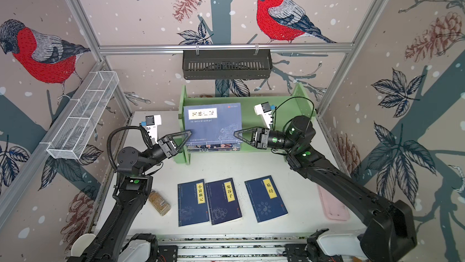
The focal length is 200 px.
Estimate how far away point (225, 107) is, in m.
0.65
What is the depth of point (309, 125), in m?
0.56
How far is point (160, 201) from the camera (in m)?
0.83
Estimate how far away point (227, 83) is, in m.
1.13
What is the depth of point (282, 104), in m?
0.62
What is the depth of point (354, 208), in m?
0.53
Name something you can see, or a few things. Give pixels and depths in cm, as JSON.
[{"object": "black hanging basket", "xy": [195, 66], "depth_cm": 94.8}, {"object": "aluminium base rail", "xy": [232, 259], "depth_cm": 74.4}, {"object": "white wire mesh basket", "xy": [82, 118], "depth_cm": 78.2}]
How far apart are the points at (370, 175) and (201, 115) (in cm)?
78.4
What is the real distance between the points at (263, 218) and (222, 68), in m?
0.75
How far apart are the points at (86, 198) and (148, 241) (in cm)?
42.2
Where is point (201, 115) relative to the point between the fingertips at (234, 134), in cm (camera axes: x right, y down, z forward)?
-10.5, -6.3, 0.2
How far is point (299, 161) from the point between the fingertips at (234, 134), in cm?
20.8
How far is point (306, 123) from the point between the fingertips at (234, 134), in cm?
21.7
